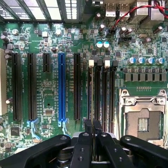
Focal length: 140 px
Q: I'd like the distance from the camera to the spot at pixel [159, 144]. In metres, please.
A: Approximately 0.199m.
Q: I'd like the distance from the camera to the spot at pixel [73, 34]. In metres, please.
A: Approximately 0.190m.
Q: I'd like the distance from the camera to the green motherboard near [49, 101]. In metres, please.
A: Approximately 0.191m.
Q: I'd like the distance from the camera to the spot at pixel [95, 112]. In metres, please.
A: Approximately 0.194m.
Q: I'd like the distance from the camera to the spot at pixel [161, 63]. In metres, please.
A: Approximately 0.192m.
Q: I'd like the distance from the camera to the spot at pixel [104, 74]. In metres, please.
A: Approximately 0.191m.
